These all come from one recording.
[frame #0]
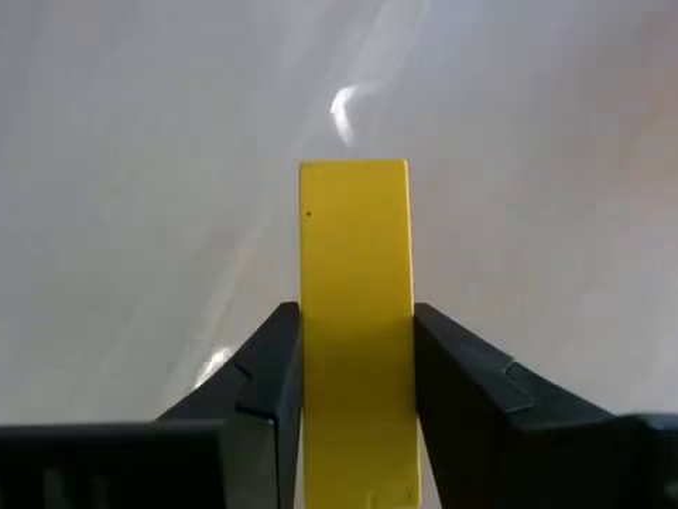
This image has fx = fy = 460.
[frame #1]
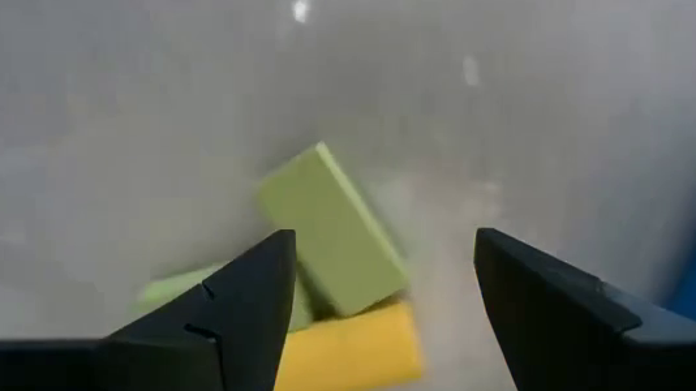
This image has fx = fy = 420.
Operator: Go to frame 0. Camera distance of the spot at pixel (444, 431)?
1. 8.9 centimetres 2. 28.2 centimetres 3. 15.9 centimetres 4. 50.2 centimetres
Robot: 1
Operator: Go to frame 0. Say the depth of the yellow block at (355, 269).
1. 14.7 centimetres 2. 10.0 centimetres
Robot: 2
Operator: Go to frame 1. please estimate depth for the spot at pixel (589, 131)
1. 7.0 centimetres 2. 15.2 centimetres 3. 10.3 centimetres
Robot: 2
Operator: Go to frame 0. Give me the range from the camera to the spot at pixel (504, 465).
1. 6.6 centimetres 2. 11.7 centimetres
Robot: 1
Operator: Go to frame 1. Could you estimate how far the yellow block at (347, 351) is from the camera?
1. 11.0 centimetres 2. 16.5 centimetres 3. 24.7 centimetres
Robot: 2
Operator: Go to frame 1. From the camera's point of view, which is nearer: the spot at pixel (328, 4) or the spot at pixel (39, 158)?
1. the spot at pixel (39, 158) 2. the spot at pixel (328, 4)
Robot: 2
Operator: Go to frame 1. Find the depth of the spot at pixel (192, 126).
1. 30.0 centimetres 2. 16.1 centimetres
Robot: 2
